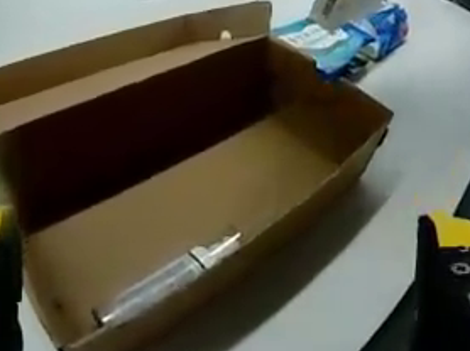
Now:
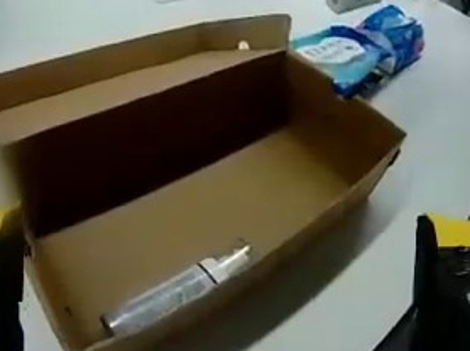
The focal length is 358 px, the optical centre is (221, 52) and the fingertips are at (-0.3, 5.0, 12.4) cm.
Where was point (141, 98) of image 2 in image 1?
[121, 88]
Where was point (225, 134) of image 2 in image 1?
[211, 122]
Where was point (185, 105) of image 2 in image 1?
[168, 94]
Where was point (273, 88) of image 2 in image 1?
[256, 75]
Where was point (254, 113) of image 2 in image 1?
[239, 101]
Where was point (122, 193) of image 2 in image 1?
[111, 185]
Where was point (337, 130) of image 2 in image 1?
[323, 114]
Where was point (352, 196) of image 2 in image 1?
[342, 177]
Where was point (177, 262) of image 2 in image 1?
[167, 252]
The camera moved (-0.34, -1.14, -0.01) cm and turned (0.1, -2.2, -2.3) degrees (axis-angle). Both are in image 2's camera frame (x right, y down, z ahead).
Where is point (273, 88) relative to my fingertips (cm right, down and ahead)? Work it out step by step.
In image 1: (256, 75)
Lens distortion: small
Corrected for the turn = (256, 75) rotated by (-0.1, 2.2, 2.3) degrees = (269, 77)
Disparity in y = 77 - 88 = -11 px
Pixels from centre = 77 - 52 = 25 px
Depth = (focal length * move down - pixels from centre * move ahead) / disparity = (358 * (-1.14) - 25 * (-0.01)) / (-11) = (-408.12 - (-0.25)) / (-11) = -407.87 / (-11) = 37.1 cm
Right of the camera = (x - centre x) * depth / focal length = (273 - 221) * 37.1 / 358 = 5.4 cm
Down from the camera = (y - centre y) * depth / focal length = (88 - 52) * 37.1 / 358 = 3.7 cm
From the fingertips = (right, down, depth) - fingertips = (5.4, 3.7, 37.1) - (-0.3, 5.0, 12.4) = (5.7, -1.3, 24.7) cm
Would closing now pinch that exact spot? no
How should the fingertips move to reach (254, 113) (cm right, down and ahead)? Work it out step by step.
In image 1: (239, 101)
Lens distortion: too large to triangulate
Depth by eye ~ 37.0 cm
Right of the camera ~ 3.4 cm
Down from the camera ~ 6.5 cm
From the fingertips = (right, down, depth) - fingertips = (3.4, 6.5, 37.0) - (-0.3, 5.0, 12.4) = (3.7, 1.5, 24.6) cm
Would closing now pinch that exact spot? no
